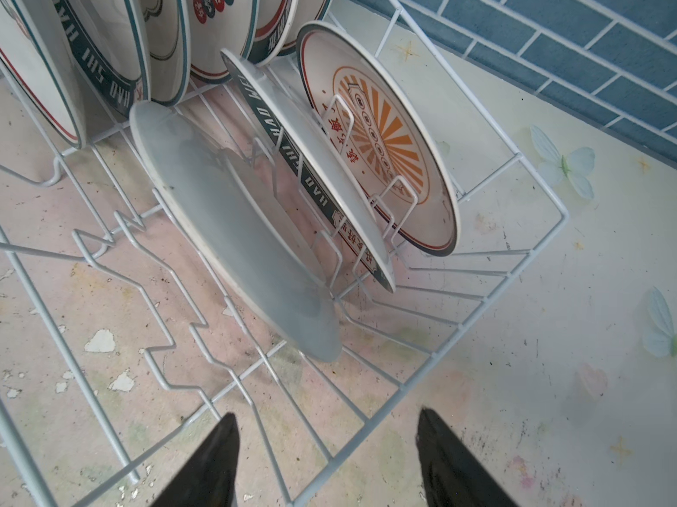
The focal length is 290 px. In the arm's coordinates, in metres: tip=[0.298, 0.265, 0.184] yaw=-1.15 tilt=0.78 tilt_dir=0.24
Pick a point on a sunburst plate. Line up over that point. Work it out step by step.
Sunburst plate: at (393, 141)
Where the gripper would land: (287, 382)
Gap right in the picture: about 0.052 m
Gap up in the picture: about 0.140 m
Picture right, in the arm's axes = (cos(yaw), sin(yaw)) = (cos(-1.15), sin(-1.15)) = (0.408, -0.913)
Picture up, in the arm's axes = (-sin(yaw), cos(yaw)) = (0.913, 0.408)
Move = gap right * picture right + gap up * picture up = 0.052 * (0.408, -0.913) + 0.140 * (0.913, 0.408) = (0.149, 0.010) m
Target = tip + move = (0.298, 0.265) + (0.149, 0.010) = (0.447, 0.275) m
Length of the move = sqrt(0.149^2 + 0.010^2) = 0.149 m
Lined up before moving (within 0.02 m)? 0.149 >= 0.02, so no
